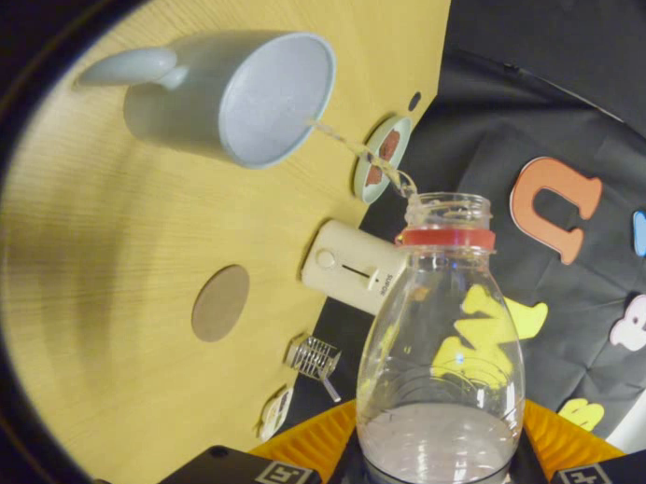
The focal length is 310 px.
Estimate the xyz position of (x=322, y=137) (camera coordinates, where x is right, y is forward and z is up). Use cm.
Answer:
(-1.1, 38.8, 15.7)

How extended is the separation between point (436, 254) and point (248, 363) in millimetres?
462

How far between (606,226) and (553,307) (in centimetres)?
37.5

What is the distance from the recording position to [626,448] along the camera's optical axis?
60.7 centimetres

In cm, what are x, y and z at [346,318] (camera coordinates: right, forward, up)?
(6.1, 85.4, -24.9)

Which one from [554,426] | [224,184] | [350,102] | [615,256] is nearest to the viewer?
[554,426]

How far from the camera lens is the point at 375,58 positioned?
361mm

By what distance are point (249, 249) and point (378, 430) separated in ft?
1.006

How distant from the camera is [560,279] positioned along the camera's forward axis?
2.350ft

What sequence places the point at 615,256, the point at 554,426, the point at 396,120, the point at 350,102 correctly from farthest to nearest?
the point at 615,256 > the point at 396,120 > the point at 350,102 > the point at 554,426

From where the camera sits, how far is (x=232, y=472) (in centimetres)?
6.3

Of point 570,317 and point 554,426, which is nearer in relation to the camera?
point 554,426

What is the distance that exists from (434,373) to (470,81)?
1001 mm

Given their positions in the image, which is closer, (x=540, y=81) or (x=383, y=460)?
(x=383, y=460)

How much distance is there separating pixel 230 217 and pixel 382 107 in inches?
14.62

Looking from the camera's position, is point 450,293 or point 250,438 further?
point 250,438

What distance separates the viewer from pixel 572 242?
27.64 inches

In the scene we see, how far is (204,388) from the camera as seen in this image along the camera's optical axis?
0.350 meters

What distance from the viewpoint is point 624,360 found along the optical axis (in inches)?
25.21

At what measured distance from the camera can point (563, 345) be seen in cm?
71.2

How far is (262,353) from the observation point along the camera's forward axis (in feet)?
1.677

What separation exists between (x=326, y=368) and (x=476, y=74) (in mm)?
1042

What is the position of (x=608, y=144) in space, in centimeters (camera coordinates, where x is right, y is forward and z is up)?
(86.6, 63.1, 43.0)
